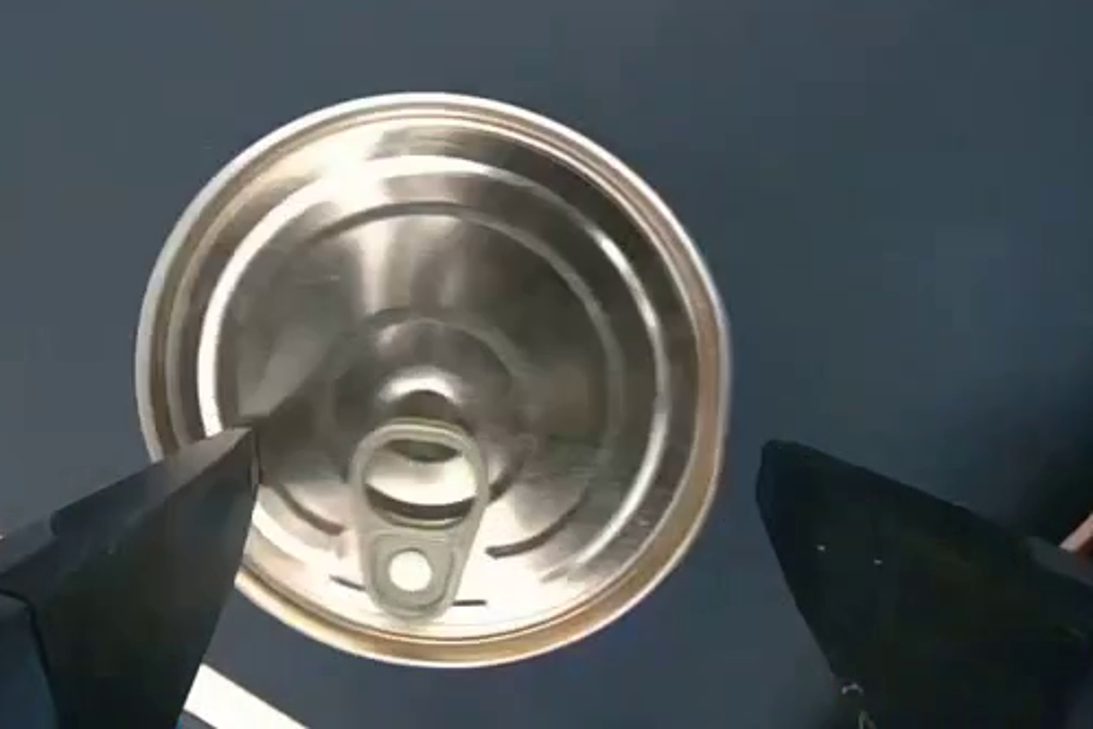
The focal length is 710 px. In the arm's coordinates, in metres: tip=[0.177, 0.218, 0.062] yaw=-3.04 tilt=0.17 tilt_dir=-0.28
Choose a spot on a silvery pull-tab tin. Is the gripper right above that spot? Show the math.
Silvery pull-tab tin: pixel (434, 368)
Going straight down, the gripper lands at: (512, 460)
Error right in the image ≈ -0.013 m
Error up in the image ≈ 0.015 m
Image right, in the arm's axes = (cos(yaw), sin(yaw)) = (cos(-3.04), sin(-3.04)) = (-0.995, -0.101)
Image up, in the arm's axes = (-sin(yaw), cos(yaw)) = (0.101, -0.995)
Move = error right · image right + error up · image up = -0.013 · (-0.995, -0.101) + 0.015 · (0.101, -0.995) = (0.014, -0.014) m
New position = tip + move = (0.177, 0.218) + (0.014, -0.014) = (0.191, 0.204) m
Length of the move = √(0.014² + (-0.014)²) = 0.01980 m
Lined up (within 0.02 m)? 0.01980 < 0.02, so yes
